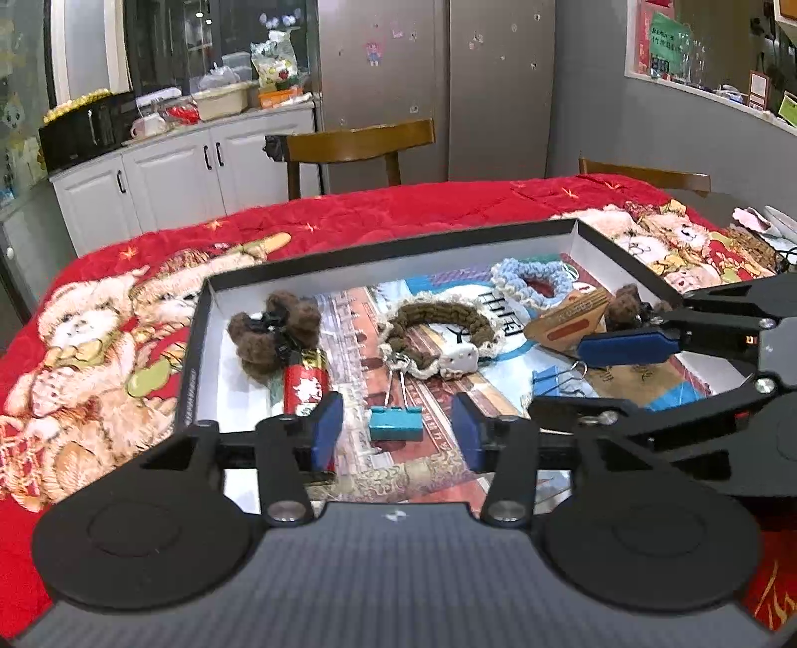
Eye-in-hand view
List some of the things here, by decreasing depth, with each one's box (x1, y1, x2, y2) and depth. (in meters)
- white cabinet: [210, 110, 320, 214]; 1.461 m
- white cabinet: [122, 130, 225, 232]; 1.356 m
- white cabinet: [53, 155, 142, 256]; 1.276 m
- gray refrigerator: [308, 0, 555, 193]; 1.126 m
- wooden chair: [265, 119, 435, 200]; 0.916 m
- wooden chair: [579, 157, 711, 197]; 0.673 m
- blue hair scrunchie: [492, 258, 573, 310]; 0.255 m
- brown hair scrunchie: [385, 301, 495, 371]; 0.225 m
- brown fuzzy hair tie: [228, 291, 321, 383]; 0.210 m
- brown fuzzy hair tie: [604, 284, 672, 332]; 0.207 m
- blue binder clip: [531, 361, 587, 398]; 0.199 m
- red lighter: [283, 349, 329, 416]; 0.194 m
- blue binder clip: [369, 354, 423, 441]; 0.174 m

